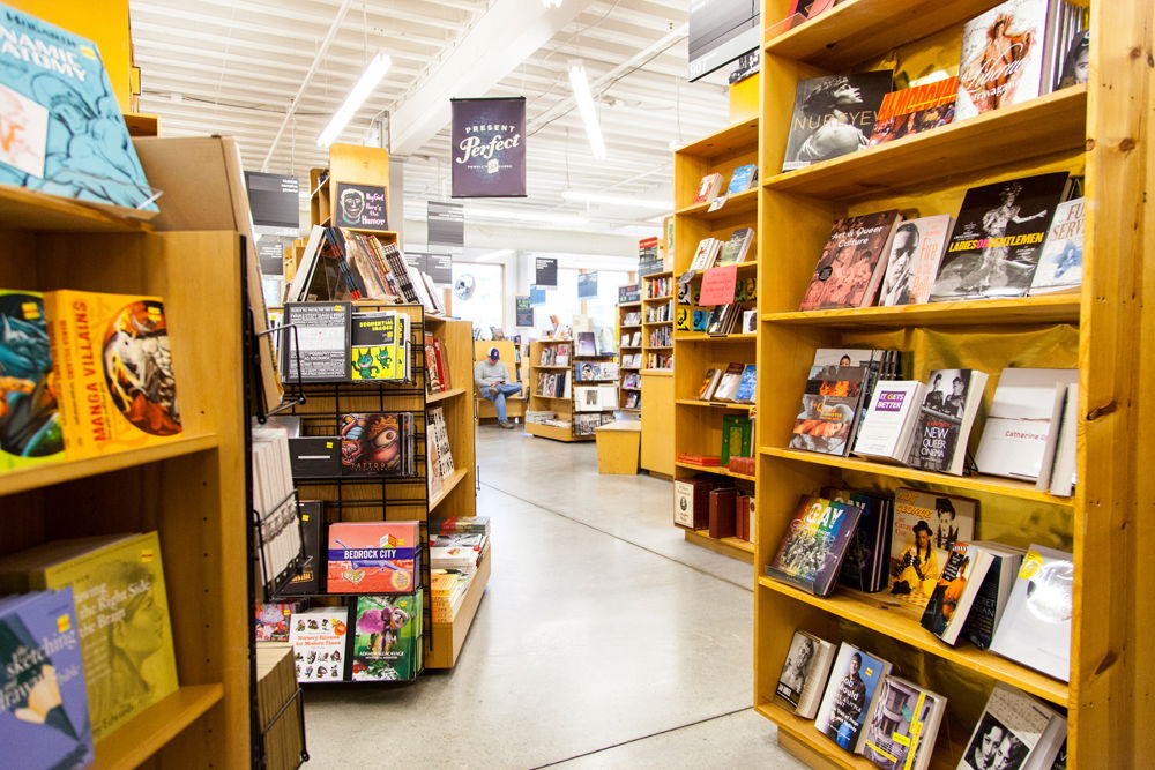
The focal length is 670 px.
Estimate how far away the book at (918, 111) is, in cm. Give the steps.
Endpoints: (869, 143), (957, 78)
Physical size ~ 31.6 cm
Size in the image = sqrt((957 - 869)**2 + (143 - 78)**2) = 109 px
Distance = focal length * physical size / size in the image = 670 * 31.6 / 109 = 194.2 cm
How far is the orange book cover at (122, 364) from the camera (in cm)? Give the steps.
Endpoints: (100, 292), (126, 450)
Physical size ~ 26.2 cm
Size in the image = sqrt((126 - 100)**2 + (450 - 292)**2) = 160 px
Distance = focal length * physical size / size in the image = 670 * 26.2 / 160 = 109.7 cm
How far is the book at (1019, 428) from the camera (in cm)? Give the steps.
Endpoints: (1040, 368), (1009, 479)
Physical size ~ 29.7 cm
Size in the image = sqrt((1040 - 1009)**2 + (479 - 368)**2) = 115 px
Distance = focal length * physical size / size in the image = 670 * 29.7 / 115 = 173.0 cm
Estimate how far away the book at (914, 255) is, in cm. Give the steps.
Endpoints: (926, 216), (901, 305)
Physical size ~ 26.8 cm
Size in the image = sqrt((926 - 901)**2 + (305 - 216)**2) = 92 px
Distance = focal length * physical size / size in the image = 670 * 26.8 / 92 = 195.2 cm
